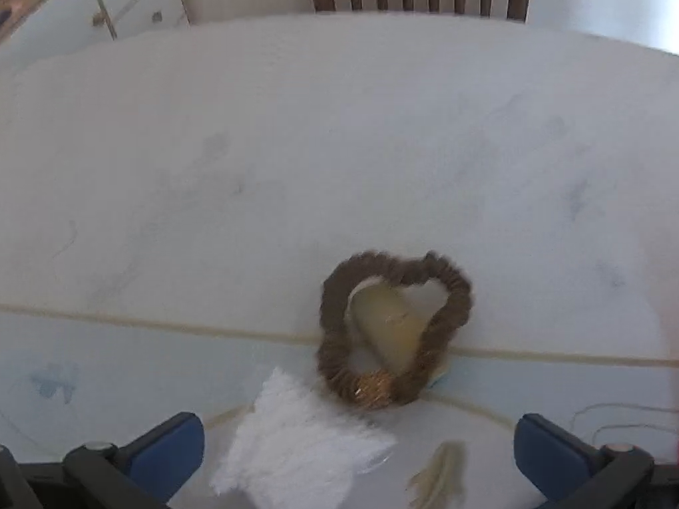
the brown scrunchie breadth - 6 cm
